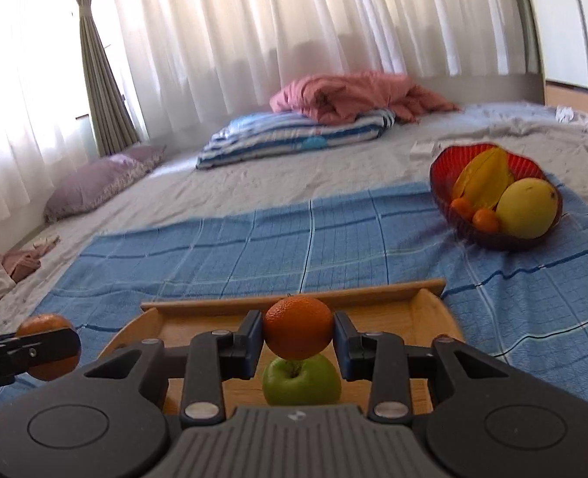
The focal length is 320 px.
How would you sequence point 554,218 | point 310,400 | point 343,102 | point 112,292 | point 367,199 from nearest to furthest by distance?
point 310,400 → point 554,218 → point 112,292 → point 367,199 → point 343,102

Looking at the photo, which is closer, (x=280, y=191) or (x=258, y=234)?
(x=258, y=234)

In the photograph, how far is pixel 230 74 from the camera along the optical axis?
4.799ft

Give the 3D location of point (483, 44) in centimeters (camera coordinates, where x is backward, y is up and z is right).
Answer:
(-120.3, 97.8, 94.4)

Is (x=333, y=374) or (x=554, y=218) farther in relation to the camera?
(x=554, y=218)

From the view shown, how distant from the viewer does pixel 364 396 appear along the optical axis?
242mm

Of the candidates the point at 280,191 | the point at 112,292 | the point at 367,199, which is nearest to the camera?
the point at 112,292

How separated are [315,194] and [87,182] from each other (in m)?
1.05

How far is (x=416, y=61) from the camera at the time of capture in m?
1.31

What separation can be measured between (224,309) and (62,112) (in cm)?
157.4

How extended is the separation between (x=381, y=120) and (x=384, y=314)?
83.3 cm

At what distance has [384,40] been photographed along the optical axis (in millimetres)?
1287

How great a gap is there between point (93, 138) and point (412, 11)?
1.77 metres

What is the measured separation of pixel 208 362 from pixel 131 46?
1.89 m

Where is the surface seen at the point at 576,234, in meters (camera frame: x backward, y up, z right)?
(-0.328, 0.006, 0.396)

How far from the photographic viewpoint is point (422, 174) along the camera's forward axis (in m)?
0.65

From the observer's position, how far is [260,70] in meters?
1.45

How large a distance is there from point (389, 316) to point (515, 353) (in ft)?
0.45

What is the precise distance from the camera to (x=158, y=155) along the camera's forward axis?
5.094 feet

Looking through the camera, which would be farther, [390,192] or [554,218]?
[390,192]

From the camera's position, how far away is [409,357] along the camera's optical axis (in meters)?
0.09

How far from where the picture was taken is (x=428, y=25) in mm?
1225

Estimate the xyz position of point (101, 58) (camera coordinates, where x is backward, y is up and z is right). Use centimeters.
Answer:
(-130.4, 95.5, -102.8)
